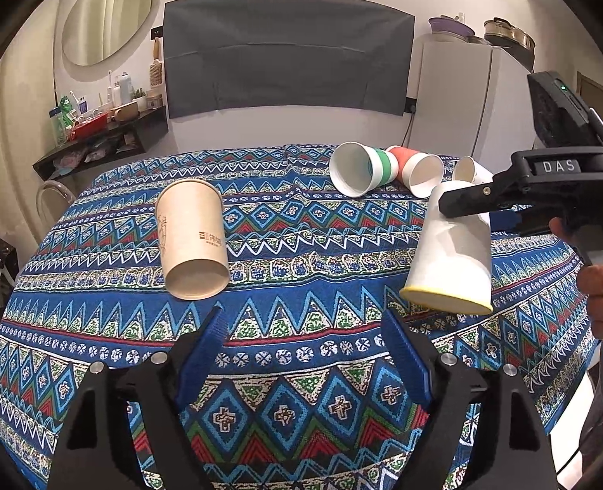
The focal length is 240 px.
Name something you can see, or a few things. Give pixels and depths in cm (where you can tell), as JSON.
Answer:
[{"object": "beige cup", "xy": [191, 239], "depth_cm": 15.4}, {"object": "patterned tablecloth", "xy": [303, 266], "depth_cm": 21.1}, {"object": "green-banded cup", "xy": [362, 169], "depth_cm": 30.9}, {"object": "shelf", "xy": [101, 138]}, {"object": "red cup", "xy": [415, 174], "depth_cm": 32.8}]

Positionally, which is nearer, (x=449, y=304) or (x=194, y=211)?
(x=449, y=304)

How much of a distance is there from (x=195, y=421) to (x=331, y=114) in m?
1.18

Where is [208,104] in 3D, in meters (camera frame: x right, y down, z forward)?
(-0.411, -0.620, 0.870)

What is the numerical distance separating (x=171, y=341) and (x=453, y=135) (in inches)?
45.96

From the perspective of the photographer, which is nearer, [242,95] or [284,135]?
[242,95]

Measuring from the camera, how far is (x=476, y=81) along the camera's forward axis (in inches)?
23.27

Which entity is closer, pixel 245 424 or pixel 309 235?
pixel 245 424

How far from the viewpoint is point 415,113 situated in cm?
104.3

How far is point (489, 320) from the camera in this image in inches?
6.59

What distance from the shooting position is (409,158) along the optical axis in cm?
31.5

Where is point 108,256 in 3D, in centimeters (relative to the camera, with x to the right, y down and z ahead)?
(-21.8, 1.2, 20.4)

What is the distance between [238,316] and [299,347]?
5.1 cm

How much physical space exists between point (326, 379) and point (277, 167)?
0.33 m

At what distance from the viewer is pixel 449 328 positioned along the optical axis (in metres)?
0.16

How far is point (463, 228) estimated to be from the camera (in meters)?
0.13

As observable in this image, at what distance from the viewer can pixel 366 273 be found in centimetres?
21.1

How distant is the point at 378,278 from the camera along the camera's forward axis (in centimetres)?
20.6
